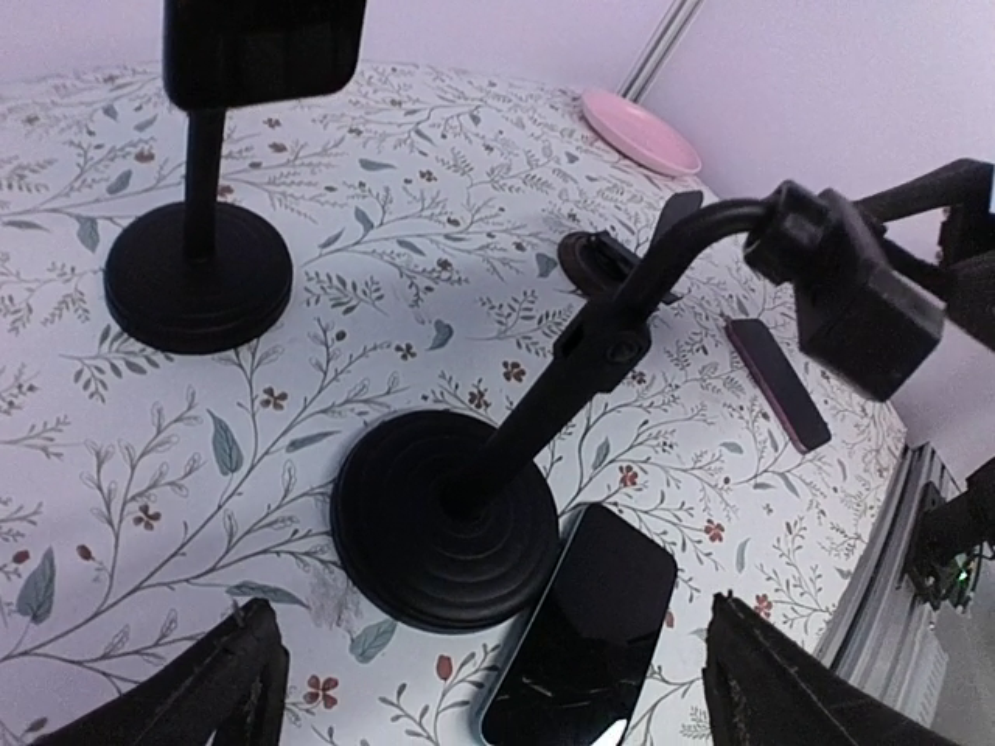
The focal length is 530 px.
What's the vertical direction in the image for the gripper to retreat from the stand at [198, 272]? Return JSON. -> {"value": "down"}
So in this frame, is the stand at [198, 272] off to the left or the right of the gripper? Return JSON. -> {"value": "left"}
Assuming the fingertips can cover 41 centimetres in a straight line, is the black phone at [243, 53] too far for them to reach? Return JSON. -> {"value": false}
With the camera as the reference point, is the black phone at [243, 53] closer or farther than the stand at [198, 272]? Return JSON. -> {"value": "closer"}
